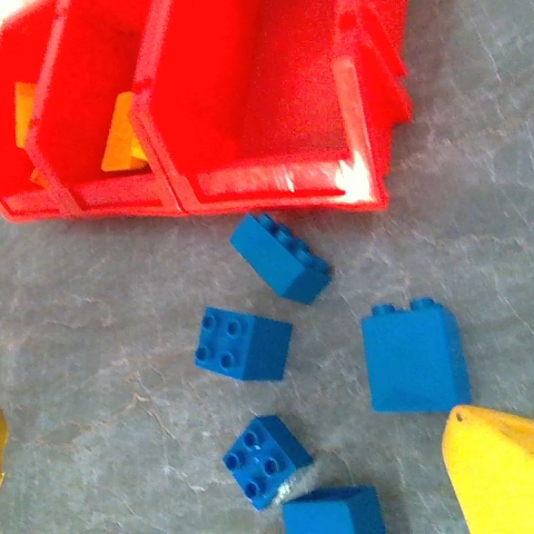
The breadth of the tall blue brick located at (266, 456) is about 3.6 cm.
